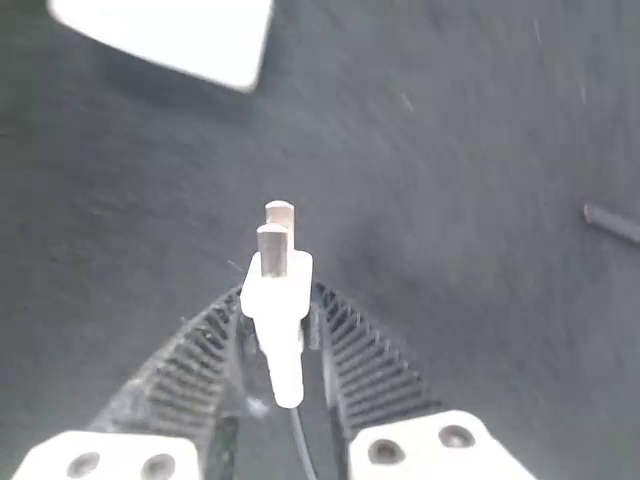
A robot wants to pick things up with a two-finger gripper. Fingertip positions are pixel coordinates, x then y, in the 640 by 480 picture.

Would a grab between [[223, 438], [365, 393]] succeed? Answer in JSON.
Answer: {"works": true}

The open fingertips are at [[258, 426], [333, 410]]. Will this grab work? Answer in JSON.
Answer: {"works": true}

